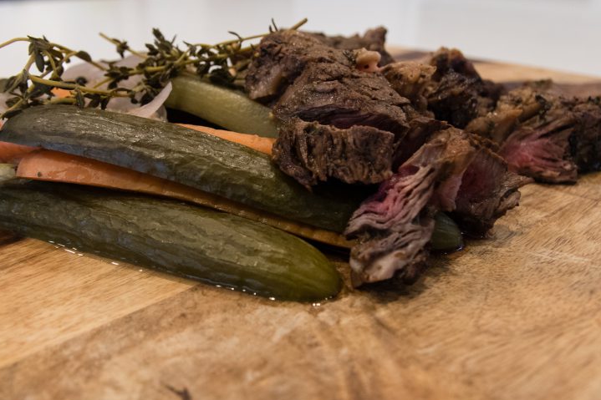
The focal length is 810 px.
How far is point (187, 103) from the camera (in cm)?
26.8
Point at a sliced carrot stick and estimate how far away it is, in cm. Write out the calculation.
Pixel: (153, 186)
Edges: (24, 158), (350, 245)
Size in pixels = √((350 − 24)² + (245 − 158)²) = 337 px
True size ≈ 10.2 cm
Depth = focal length × true size / size in pixels = 810 × 10.2 / 337 = 24.5 cm
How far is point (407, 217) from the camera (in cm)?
21.9
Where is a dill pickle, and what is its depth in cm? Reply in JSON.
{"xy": [155, 236], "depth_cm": 23.2}
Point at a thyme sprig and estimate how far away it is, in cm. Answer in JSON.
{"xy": [114, 80], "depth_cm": 27.1}
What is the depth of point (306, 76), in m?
0.25
